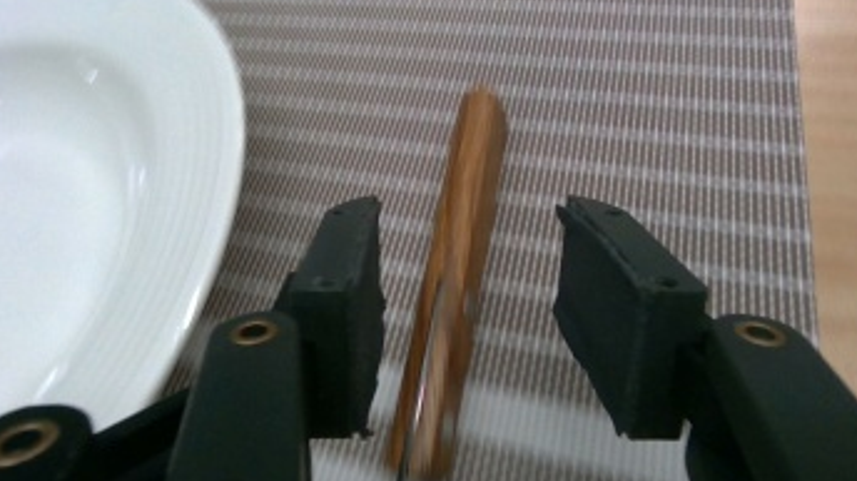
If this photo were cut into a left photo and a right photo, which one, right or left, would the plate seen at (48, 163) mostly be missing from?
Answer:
right
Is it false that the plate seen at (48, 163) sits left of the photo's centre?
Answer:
no
